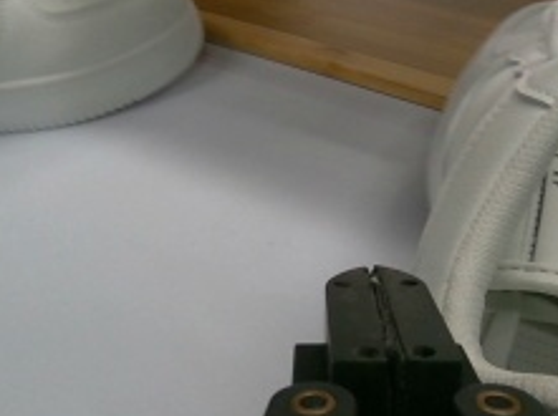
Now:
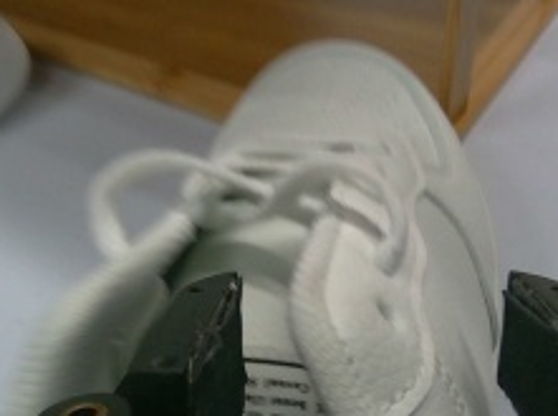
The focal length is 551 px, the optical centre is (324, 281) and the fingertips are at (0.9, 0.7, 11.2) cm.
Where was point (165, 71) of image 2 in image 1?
[330, 49]
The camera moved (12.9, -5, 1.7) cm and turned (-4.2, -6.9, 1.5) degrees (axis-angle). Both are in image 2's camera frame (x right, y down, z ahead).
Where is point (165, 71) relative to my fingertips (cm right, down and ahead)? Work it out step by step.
In image 1: (330, 49)
Lens distortion: small
With the camera's turn undone = (330, 49) rotated by (4.2, 6.9, -1.5) degrees = (391, -3)
Disparity in x = 391 - 165 = 226 px
Pixels from centre = 391 - 324 = 67 px
Depth = (focal length * move right - pixels from centre * move ahead) / disparity = (551 * 12.9 - 67 * 1.7) / 226 = (7107.9 - 113.9) / 226 = 6994 / 226 = 30.9 cm
Right of the camera = (x - centre x) * depth / focal length = (165 - 324) * 30.9 / 551 = -8.9 cm
Down from the camera = (y - centre y) * depth / focal length = (71 - 281) * 30.9 / 551 = -11.8 cm
Offset = (right, down, depth) - fingertips = (-8.9, -11.8, 30.9) - (0.9, 0.7, 11.2) = (-9.8, -12.5, 19.7) cm
If I closed now, would that point be between the fingertips? no
